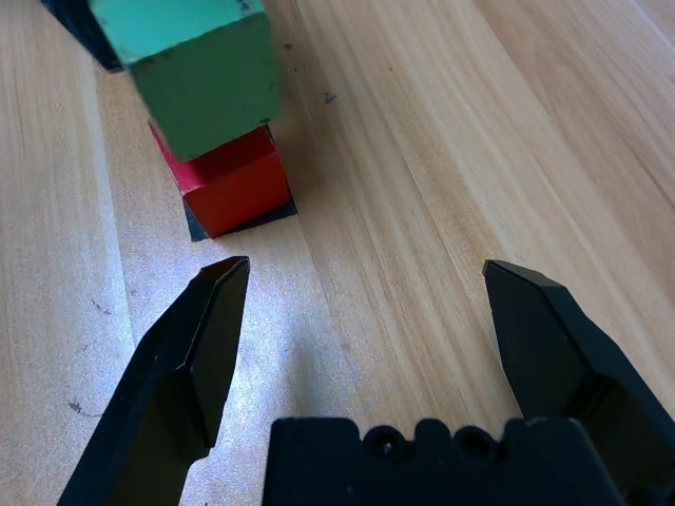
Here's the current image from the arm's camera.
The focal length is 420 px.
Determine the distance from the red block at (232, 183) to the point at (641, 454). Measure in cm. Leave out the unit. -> 13.9
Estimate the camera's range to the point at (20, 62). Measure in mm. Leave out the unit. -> 225
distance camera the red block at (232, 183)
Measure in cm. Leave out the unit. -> 15.7
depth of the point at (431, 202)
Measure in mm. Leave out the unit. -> 191
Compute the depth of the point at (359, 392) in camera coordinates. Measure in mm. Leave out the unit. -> 161
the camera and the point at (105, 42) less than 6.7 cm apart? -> No
